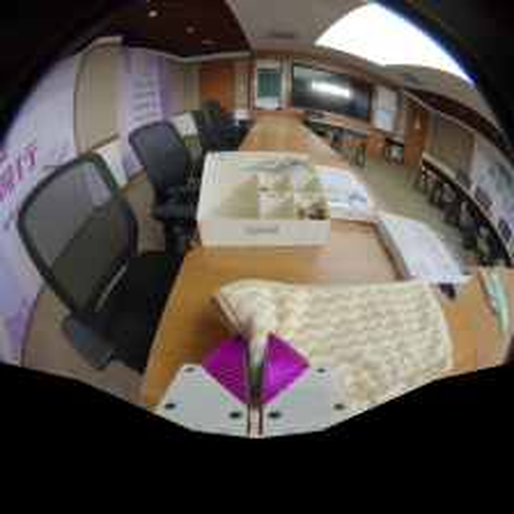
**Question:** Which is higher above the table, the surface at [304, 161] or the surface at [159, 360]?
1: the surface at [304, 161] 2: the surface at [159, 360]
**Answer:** 1

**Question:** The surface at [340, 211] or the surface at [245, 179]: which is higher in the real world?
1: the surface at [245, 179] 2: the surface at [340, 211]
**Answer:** 1

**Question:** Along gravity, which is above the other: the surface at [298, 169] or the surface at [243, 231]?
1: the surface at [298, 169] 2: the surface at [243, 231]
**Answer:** 1

